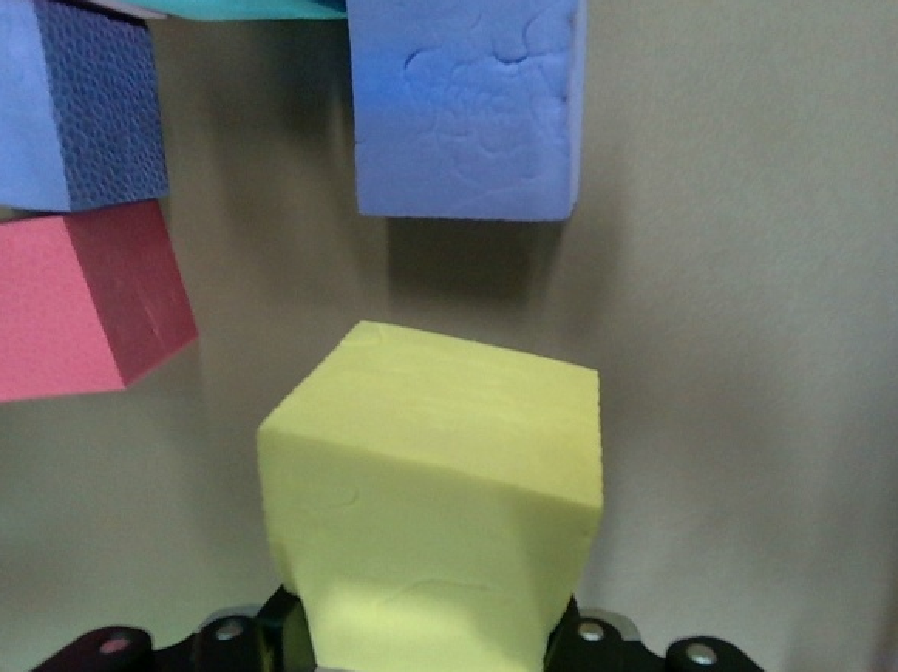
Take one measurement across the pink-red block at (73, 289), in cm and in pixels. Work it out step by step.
Physical span: about 6.0 cm
Opposite edges: (64, 217), (88, 393)
Apparent span = sqrt((88 - 64)^2 + (393 - 217)^2) = 178 px
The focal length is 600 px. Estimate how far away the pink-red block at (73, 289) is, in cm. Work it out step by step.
Distance = focal length * physical span / apparent span = 600 * 6.0 / 178 = 20.2 cm
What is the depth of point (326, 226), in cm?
23.0
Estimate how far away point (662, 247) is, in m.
0.208
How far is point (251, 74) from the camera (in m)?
0.215
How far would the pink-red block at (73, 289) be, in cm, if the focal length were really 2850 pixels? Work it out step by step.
Distance = focal length * physical span / apparent span = 2850 * 6.0 / 178 = 96.1 cm
